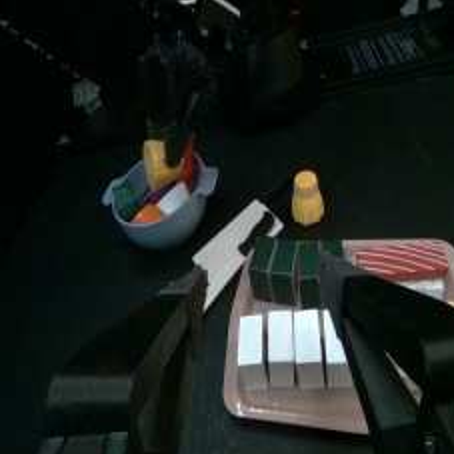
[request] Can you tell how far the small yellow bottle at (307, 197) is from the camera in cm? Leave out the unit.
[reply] 37.3
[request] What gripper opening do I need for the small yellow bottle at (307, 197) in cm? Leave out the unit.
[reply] 3.6
